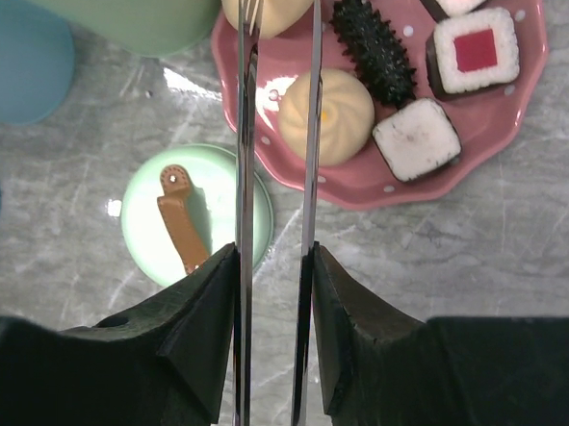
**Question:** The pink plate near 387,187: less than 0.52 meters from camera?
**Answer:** Yes.

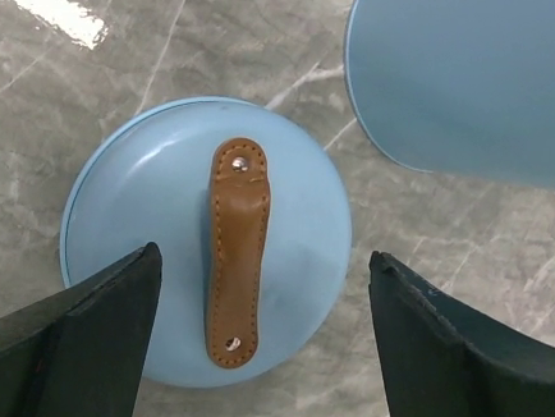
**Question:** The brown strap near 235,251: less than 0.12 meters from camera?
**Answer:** No.

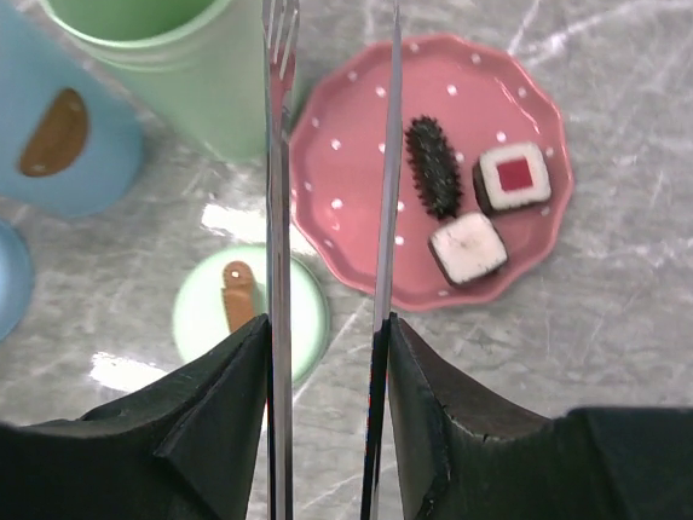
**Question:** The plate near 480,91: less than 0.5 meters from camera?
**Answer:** Yes.

